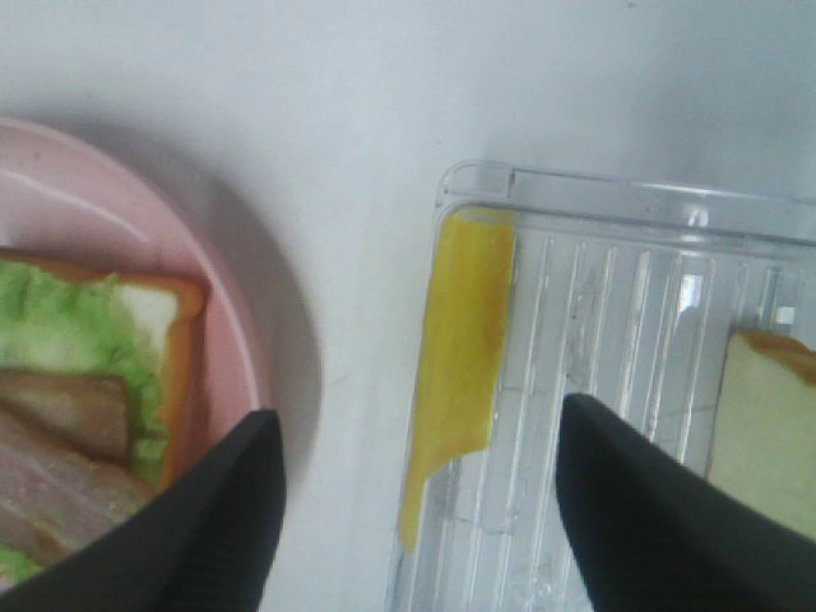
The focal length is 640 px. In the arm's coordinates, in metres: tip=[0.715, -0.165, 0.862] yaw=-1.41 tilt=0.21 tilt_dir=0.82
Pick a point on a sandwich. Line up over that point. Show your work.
Sandwich: at (94, 343)
Where the gripper would land: (433, 346)
Error right in the image ≈ -0.116 m
Error up in the image ≈ -0.010 m
Image right, in the arm's axes = (cos(yaw), sin(yaw)) = (cos(-1.41), sin(-1.41)) = (0.160, -0.987)
Image up, in the arm's axes = (-sin(yaw), cos(yaw)) = (0.987, 0.160)
Move = error right × image right + error up × image up = -0.116 × (0.160, -0.987) + (-0.010) × (0.987, 0.160) = (-0.028, 0.113) m
New position = tip + move = (0.715, -0.165) + (-0.028, 0.113) = (0.687, -0.052) m
Distance to move = √((-0.028)² + 0.113²) = 0.116 m
Lined up to begin with (within 0.02 m)? 0.116 ≥ 0.02, so no
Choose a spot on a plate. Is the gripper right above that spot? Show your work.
Plate: at (72, 204)
Where the gripper would land: (433, 346)
Error right in the image ≈ -0.136 m
Error up in the image ≈ 0.035 m
Image right, in the arm's axes = (cos(yaw), sin(yaw)) = (cos(-1.41), sin(-1.41)) = (0.160, -0.987)
Image up, in the arm's axes = (-sin(yaw), cos(yaw)) = (0.987, 0.160)
Move = error right × image right + error up × image up = -0.136 × (0.160, -0.987) + 0.035 × (0.987, 0.160) = (0.013, 0.140) m
New position = tip + move = (0.715, -0.165) + (0.013, 0.140) = (0.728, -0.025) m
Distance to move = √(0.013² + 0.140²) = 0.141 m
Lined up (within 0.02 m)? 0.141 ≥ 0.02, so no
